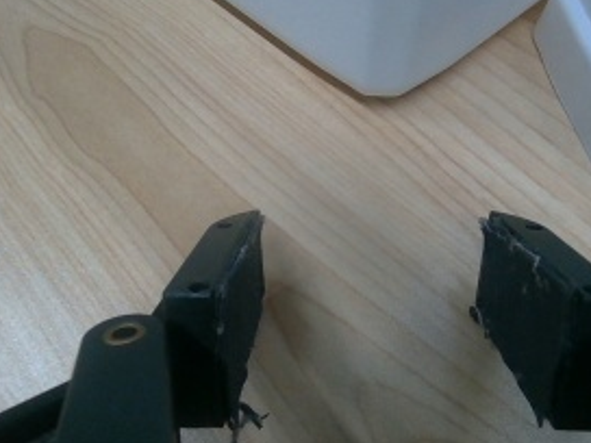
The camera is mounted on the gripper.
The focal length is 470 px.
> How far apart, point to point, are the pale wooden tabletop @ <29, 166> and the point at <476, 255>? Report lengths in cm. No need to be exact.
As the crow flies, the pale wooden tabletop @ <29, 166> to the point at <476, 255> is 12 cm.
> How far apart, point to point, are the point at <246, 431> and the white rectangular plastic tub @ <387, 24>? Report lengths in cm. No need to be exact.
As the crow flies, the point at <246, 431> to the white rectangular plastic tub @ <387, 24> is 10 cm.
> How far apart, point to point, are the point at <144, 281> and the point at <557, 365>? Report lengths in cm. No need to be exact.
As the crow flies, the point at <144, 281> to the point at <557, 365> is 9 cm.
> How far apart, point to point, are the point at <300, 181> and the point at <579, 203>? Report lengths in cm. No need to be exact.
As the crow flies, the point at <300, 181> to the point at <579, 203> is 7 cm.
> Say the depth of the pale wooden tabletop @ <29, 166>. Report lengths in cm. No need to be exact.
The pale wooden tabletop @ <29, 166> has a depth from the camera of 14 cm.
